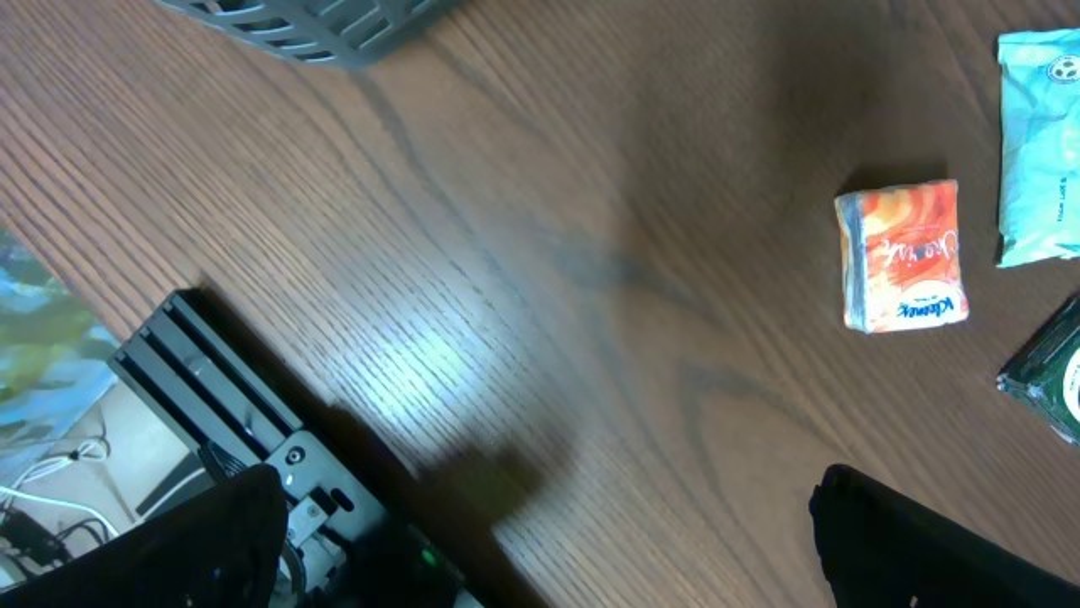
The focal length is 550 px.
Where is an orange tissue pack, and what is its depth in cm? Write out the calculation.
Pixel: (903, 254)
Edge pixels: (894, 185), (908, 330)
Apparent span = √((908 − 894)² + (330 − 185)²) = 146 px
Actual span ≈ 7.3 cm
Depth = focal length × actual span / apparent span = 550 × 7.3 / 146 = 27.5 cm
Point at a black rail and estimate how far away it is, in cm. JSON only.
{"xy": [221, 397], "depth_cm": 30.9}
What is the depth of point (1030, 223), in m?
0.283
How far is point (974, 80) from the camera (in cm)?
29.4
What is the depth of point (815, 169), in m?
0.301
